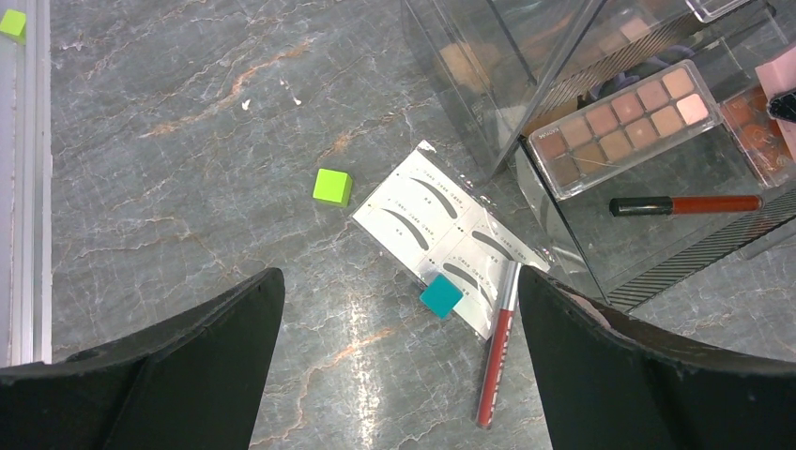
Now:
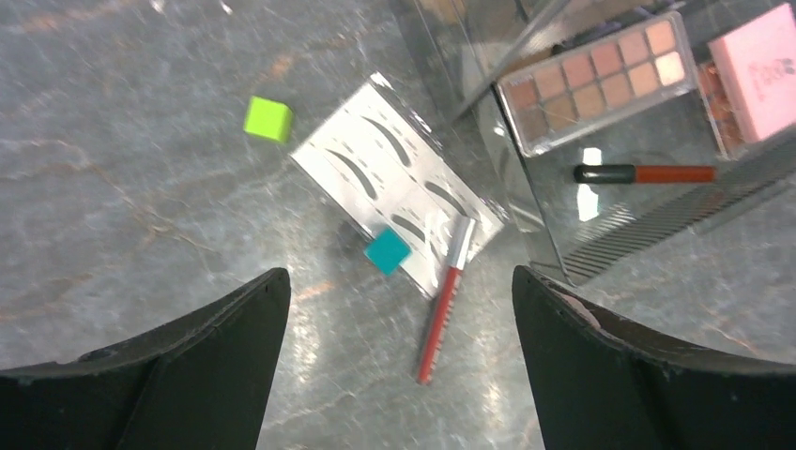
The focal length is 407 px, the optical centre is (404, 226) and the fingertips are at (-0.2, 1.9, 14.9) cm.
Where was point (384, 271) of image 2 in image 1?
[439, 315]
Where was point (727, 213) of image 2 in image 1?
[771, 238]
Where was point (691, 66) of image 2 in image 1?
[713, 104]
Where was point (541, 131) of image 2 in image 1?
[573, 176]
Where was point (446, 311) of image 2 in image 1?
[501, 353]
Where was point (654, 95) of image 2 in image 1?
[680, 133]
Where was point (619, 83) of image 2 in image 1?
[644, 127]
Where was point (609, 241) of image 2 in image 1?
[655, 273]
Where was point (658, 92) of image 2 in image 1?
[684, 131]
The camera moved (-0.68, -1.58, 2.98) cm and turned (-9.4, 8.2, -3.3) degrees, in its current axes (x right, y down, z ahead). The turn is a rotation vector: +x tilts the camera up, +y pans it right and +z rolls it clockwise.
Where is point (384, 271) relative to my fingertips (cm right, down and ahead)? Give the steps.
Same point in image 1: (439, 315)
Lens distortion: small
Corrected for the turn = (439, 315) rotated by (9.4, -8.2, 3.3) degrees = (377, 247)
Parallax in y = 247 - 271 = -24 px
Pixels from centre = 247 - 226 = 21 px
Depth = (focal length * move down - pixels from centre * move ahead) / parallax = (407 * (-1.58) - 21 * 2.98) / (-24) = (-643.06 - 62.58) / (-24) = -705.64 / (-24) = 29.4 cm
Right of the camera = (x - centre x) * depth / focal length = (384 - 404) * 29.4 / 407 = -1.4 cm
Down from the camera = (y - centre y) * depth / focal length = (271 - 226) * 29.4 / 407 = 3.3 cm
Offset = (right, down, depth) - fingertips = (-1.4, 3.3, 29.4) - (-0.2, 1.9, 14.9) = (-1.2, 1.4, 14.5) cm
Between the fingers? no
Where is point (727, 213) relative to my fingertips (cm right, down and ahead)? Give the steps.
Same point in image 1: (771, 238)
Lens distortion: small
Corrected for the turn = (771, 238) rotated by (9.4, -8.2, 3.3) degrees = (679, 191)
Parallax in x = 679 - 727 = -48 px
Pixels from centre = 679 - 404 = 275 px
Depth = (focal length * move right - pixels from centre * move ahead) / parallax = (407 * (-0.68) - 275 * 2.98) / (-48) = (-276.76 - 819.5) / (-48) = -1096.26 / (-48) = 22.8 cm
Right of the camera ~ 18.4 cm
Down from the camera ~ -0.7 cm
Offset = (right, down, depth) - fingertips = (18.4, -0.7, 22.8) - (-0.2, 1.9, 14.9) = (18.6, -2.6, 7.9) cm
Between the fingers? no
